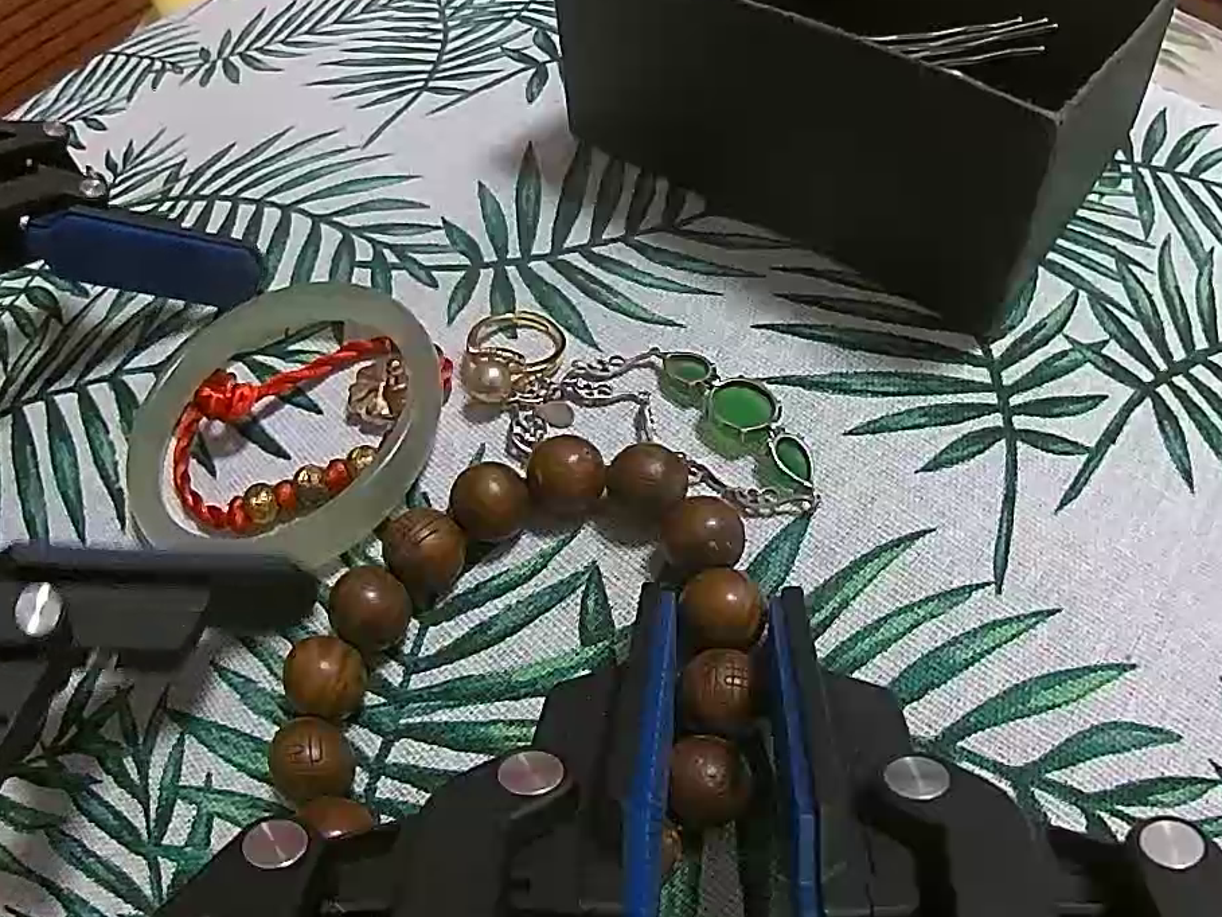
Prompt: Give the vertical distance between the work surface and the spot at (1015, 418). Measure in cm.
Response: 0.0

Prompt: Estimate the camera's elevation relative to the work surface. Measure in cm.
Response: 12.2

